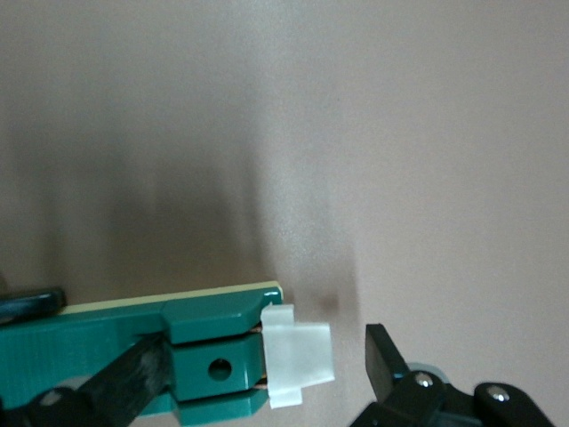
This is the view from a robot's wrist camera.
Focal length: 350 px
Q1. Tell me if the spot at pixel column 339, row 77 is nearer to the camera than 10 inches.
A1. yes

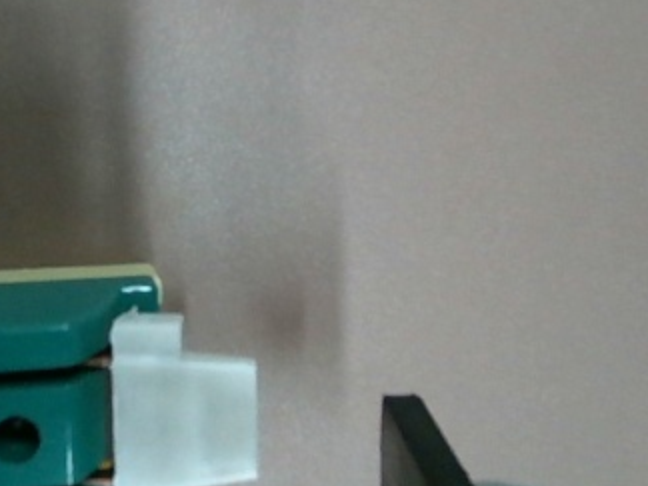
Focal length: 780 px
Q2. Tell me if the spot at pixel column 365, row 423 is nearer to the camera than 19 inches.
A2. yes

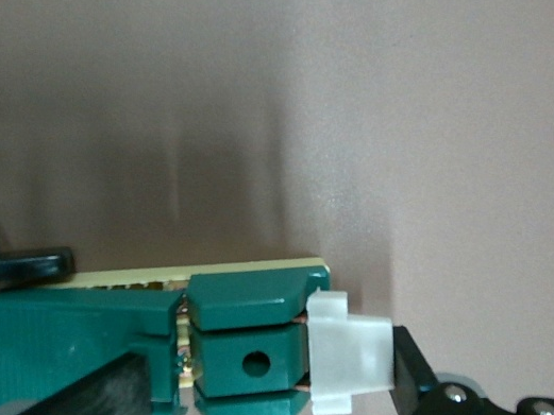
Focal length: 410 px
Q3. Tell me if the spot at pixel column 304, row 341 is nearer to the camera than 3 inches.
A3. no

